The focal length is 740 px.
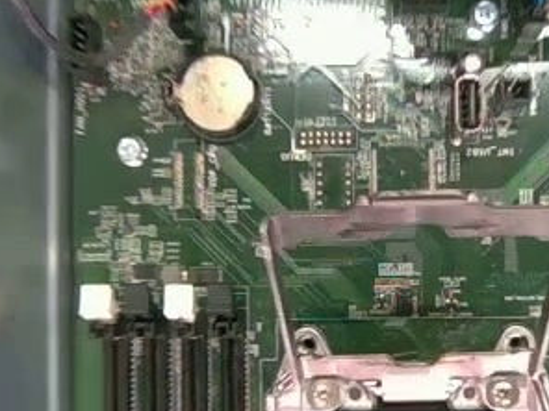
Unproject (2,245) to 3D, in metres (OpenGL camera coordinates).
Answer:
(-0.061, -0.010, -0.177)

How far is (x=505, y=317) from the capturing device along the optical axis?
0.188 meters

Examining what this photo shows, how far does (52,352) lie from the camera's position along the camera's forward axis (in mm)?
197

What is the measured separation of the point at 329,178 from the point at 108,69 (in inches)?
2.63

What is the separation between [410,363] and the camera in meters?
0.189

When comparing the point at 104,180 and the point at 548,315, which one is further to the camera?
the point at 104,180

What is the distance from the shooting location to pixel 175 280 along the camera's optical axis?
0.201 metres

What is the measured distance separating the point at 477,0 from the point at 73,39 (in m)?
0.107

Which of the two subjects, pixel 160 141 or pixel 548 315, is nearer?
pixel 548 315

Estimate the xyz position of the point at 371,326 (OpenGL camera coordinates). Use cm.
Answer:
(2.6, -3.2, -19.3)

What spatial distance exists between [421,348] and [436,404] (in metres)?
0.015

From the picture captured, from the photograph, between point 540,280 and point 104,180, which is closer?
point 540,280

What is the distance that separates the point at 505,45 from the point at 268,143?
6.9cm

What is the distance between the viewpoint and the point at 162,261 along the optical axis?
0.203 meters

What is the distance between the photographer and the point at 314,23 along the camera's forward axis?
0.204 m

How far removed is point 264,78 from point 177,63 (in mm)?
24

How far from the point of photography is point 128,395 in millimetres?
197

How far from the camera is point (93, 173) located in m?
0.208

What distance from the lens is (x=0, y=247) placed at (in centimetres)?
17.6

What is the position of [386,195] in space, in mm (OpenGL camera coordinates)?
(31, 3, -199)

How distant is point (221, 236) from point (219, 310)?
0.026 meters
